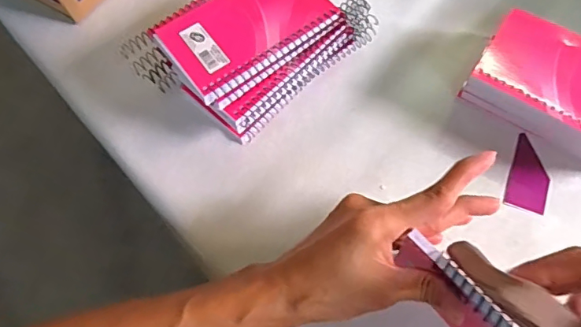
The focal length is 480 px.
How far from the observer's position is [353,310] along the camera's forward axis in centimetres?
30.3

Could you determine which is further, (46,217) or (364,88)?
(46,217)

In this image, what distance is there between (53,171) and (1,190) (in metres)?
0.173

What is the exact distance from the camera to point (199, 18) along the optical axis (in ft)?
1.300

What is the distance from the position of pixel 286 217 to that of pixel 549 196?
0.213 meters

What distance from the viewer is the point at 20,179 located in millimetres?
1580

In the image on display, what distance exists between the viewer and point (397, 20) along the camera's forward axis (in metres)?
0.481

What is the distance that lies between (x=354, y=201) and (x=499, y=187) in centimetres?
15.9

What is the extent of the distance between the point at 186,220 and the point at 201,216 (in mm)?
13

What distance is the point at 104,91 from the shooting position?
1.517ft

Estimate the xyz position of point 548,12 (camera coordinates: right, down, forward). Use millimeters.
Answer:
(259, -153, 482)

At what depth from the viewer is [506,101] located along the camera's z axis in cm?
41.1

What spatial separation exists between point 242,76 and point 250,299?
16.4 centimetres

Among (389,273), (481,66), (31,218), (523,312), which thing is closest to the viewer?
(523,312)

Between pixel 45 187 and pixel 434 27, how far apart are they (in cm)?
145.5

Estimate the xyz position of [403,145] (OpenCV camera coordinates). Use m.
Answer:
(0.099, -0.017, 0.428)

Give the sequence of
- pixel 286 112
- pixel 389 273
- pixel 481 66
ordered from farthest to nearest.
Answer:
pixel 286 112 > pixel 481 66 > pixel 389 273

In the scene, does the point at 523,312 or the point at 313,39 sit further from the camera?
the point at 313,39

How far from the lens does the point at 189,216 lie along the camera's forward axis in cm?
40.8

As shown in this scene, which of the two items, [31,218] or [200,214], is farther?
[31,218]

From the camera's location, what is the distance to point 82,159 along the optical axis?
5.176 feet

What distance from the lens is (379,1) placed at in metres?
0.489

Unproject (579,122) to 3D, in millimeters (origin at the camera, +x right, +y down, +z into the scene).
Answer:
(214, -31, 363)
